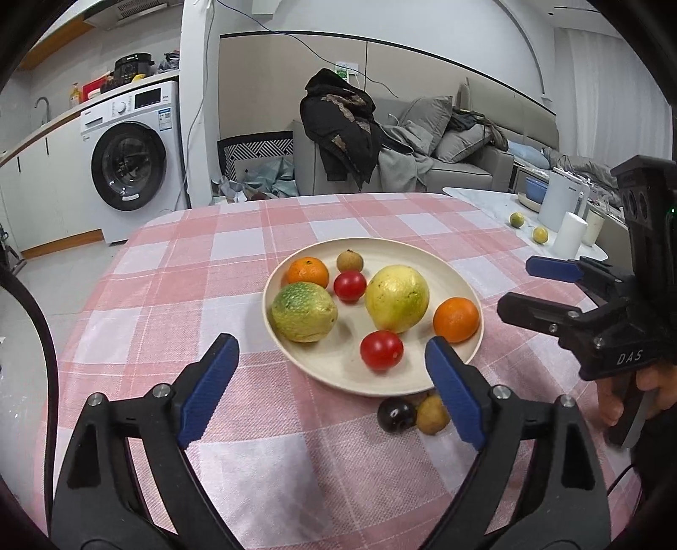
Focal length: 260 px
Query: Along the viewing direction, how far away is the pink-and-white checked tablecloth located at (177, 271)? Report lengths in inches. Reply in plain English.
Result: The depth of the pink-and-white checked tablecloth located at (177, 271) is 10.9 in.
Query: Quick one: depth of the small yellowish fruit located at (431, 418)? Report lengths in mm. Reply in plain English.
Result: The small yellowish fruit located at (431, 418) has a depth from the camera of 136 mm.
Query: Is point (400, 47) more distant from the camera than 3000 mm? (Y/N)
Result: N.
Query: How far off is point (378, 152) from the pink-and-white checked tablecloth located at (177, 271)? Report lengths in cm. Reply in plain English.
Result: Going straight from the pink-and-white checked tablecloth located at (177, 271) to point (378, 152) covers 107.6 cm.
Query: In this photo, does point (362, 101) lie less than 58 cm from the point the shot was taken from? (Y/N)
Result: N.
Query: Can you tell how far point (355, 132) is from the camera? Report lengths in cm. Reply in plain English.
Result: Point (355, 132) appears at a camera distance of 97.1 cm.
